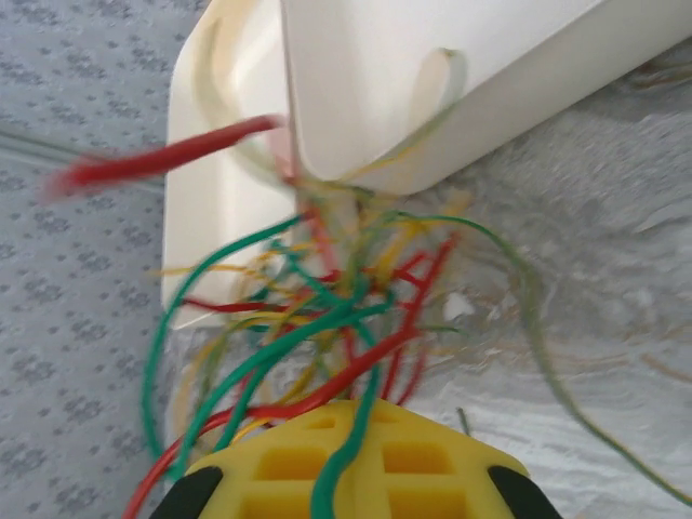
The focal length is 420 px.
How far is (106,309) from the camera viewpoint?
0.679 m

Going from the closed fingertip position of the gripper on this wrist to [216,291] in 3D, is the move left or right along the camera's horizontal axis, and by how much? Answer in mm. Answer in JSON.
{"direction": "left", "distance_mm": 154}

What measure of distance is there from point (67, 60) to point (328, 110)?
45.4 cm

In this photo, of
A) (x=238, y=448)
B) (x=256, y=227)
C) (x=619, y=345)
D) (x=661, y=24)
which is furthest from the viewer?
(x=256, y=227)

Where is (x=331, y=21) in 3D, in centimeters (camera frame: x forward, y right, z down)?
(37.1, -1.4, -21.2)

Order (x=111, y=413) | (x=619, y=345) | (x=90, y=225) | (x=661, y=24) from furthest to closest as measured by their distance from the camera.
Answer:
(x=90, y=225), (x=111, y=413), (x=619, y=345), (x=661, y=24)

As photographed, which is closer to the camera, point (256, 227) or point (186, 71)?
point (256, 227)

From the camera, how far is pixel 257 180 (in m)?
0.492

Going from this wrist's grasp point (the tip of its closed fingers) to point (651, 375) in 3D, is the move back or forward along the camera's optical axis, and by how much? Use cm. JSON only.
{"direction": "forward", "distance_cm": 10.0}

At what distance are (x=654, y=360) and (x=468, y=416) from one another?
0.107 metres

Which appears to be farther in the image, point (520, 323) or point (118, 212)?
point (118, 212)

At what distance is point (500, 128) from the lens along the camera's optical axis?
0.235 metres

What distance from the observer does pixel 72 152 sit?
0.710 m

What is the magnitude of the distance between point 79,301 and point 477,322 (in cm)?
63.9

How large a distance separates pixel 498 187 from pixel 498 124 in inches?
1.79

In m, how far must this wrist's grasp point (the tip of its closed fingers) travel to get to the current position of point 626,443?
0.174

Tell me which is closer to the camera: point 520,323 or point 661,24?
point 661,24

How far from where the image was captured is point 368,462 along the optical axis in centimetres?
6.5

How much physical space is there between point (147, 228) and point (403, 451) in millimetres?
803

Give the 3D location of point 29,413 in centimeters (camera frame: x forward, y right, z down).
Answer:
(56.9, -43.3, 20.9)

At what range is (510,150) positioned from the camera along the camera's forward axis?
26.2 cm

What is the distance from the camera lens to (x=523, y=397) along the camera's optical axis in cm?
23.6

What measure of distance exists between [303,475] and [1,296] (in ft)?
2.336

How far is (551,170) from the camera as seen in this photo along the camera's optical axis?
0.789ft

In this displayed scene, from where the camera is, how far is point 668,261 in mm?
194

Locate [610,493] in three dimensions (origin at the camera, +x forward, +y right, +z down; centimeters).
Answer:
(19.9, 12.5, 11.1)

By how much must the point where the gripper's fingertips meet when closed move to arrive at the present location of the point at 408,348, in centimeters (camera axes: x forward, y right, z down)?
(20.7, 4.2, 2.8)
